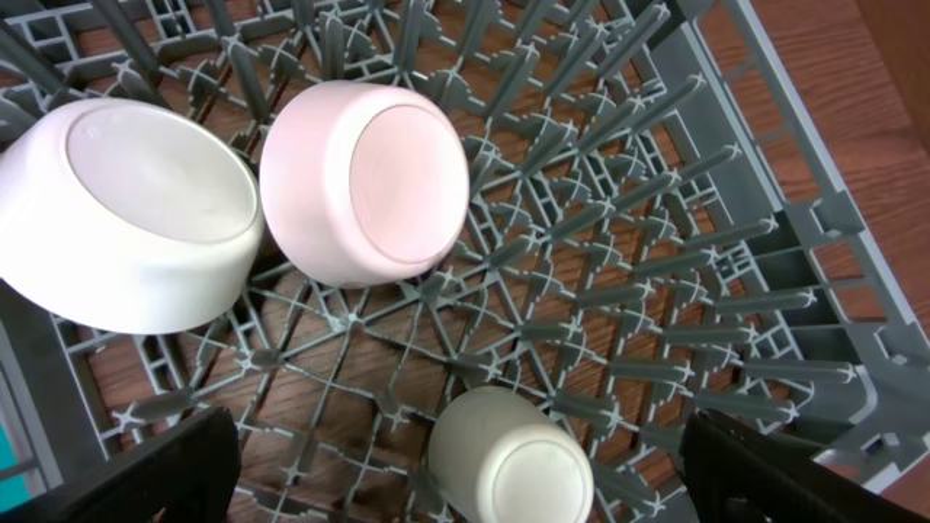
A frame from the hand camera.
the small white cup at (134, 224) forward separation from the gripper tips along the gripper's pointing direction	0.11 metres.
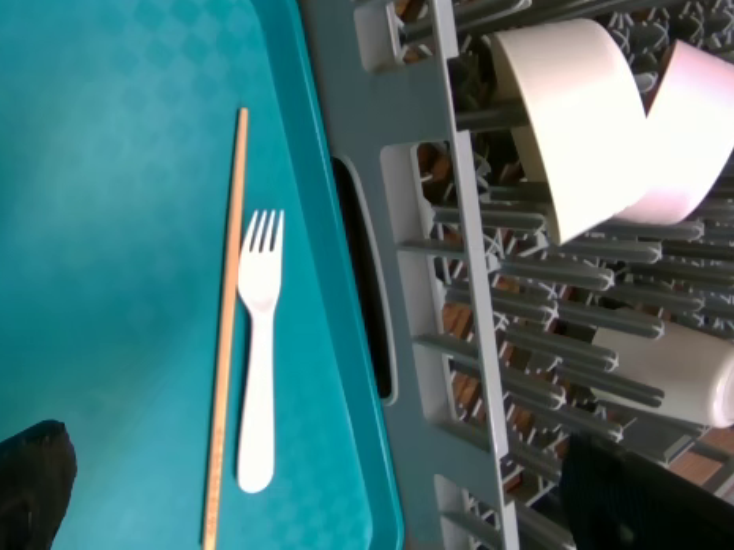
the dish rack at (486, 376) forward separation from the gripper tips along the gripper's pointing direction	0.12 metres.
